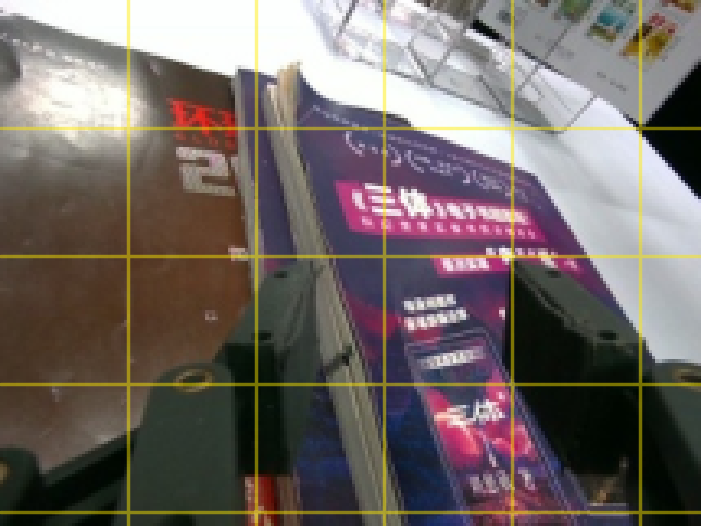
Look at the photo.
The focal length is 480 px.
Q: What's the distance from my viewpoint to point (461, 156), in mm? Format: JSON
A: {"estimate_mm": 254}
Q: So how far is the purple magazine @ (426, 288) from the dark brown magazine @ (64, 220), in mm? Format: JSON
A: {"estimate_mm": 112}
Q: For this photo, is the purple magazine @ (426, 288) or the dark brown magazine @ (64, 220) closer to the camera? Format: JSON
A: {"estimate": "dark brown magazine"}
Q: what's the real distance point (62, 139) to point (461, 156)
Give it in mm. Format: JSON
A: {"estimate_mm": 182}
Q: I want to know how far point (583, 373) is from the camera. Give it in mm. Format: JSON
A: {"estimate_mm": 70}
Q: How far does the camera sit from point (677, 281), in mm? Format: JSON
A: {"estimate_mm": 346}
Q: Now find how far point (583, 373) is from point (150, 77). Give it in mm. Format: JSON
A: {"estimate_mm": 192}
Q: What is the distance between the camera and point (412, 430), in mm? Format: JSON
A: {"estimate_mm": 125}
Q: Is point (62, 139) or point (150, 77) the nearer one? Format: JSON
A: {"estimate": "point (62, 139)"}
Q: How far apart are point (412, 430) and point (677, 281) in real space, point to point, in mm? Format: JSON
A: {"estimate_mm": 322}
